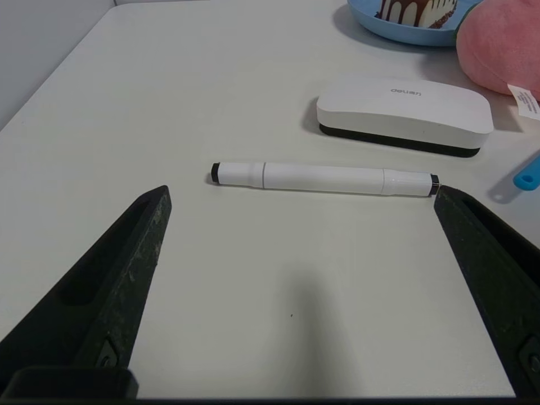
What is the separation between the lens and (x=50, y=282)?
0.20 m

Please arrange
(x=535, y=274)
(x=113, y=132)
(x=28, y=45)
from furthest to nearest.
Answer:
(x=28, y=45) > (x=113, y=132) > (x=535, y=274)

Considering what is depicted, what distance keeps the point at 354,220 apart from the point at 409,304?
0.201 ft

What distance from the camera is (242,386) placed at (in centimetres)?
15.9

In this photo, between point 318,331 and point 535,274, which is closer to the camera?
point 535,274

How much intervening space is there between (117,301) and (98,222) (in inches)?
6.75

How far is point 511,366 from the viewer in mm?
83

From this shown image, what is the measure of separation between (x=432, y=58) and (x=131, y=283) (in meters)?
0.39

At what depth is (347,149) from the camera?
275mm

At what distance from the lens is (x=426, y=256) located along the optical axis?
0.668 ft

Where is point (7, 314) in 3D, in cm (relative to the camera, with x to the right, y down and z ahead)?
(-13.7, 5.8, 18.9)

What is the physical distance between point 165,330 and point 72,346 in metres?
0.12

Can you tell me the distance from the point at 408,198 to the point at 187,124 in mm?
187

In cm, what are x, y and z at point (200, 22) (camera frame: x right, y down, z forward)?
(-9.1, -23.6, 47.4)

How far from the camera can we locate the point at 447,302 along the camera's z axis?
0.603 feet

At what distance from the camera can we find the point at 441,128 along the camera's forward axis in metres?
0.25

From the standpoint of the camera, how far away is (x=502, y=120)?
0.965 feet

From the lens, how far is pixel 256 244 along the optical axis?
8.46 inches

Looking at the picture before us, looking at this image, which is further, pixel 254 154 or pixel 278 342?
pixel 254 154

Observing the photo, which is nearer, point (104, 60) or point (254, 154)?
point (254, 154)

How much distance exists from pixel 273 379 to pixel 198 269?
7.3 cm

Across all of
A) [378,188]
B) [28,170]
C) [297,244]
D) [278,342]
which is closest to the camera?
[278,342]

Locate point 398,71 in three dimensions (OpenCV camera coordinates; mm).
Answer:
(129, -131, 361)
